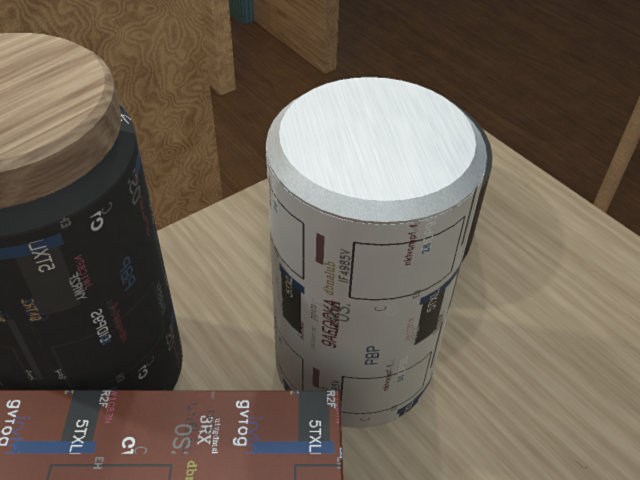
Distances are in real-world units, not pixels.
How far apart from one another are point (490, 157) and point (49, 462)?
0.712ft

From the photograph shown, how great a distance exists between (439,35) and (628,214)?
81.8 centimetres

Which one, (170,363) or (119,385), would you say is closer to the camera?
(119,385)

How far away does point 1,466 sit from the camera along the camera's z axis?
206 millimetres

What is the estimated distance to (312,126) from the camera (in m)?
0.206

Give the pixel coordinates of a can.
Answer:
[368, 239]

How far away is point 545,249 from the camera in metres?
0.340

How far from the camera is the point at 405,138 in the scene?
0.665ft

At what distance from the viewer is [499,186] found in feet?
1.217

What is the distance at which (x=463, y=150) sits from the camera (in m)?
0.200

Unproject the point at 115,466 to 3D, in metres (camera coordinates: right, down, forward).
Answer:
(-0.061, 0.068, 0.207)

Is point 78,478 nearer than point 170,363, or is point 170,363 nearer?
point 78,478

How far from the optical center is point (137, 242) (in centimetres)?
21.3

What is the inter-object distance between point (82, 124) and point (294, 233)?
66 millimetres

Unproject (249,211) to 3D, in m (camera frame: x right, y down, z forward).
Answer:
(-0.036, -0.015, 0.354)

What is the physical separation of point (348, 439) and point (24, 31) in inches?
18.36

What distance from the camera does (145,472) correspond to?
0.675 feet

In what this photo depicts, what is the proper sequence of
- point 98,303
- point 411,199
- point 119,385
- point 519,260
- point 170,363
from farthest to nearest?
1. point 519,260
2. point 170,363
3. point 119,385
4. point 98,303
5. point 411,199
